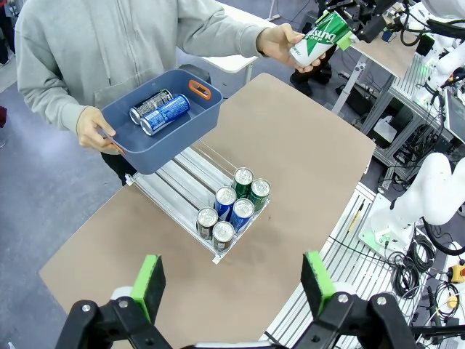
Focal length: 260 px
### Depth to the dark can at (163, 96), please. Give it in inches. Just the number.
25.8

### Depth of the green can at (260, 189) from the viewer? Give it in inches. Just the number.
26.1

### check: width of the green can at (260, 189) < 3in? Write 1 for yes and 0 for no.
1

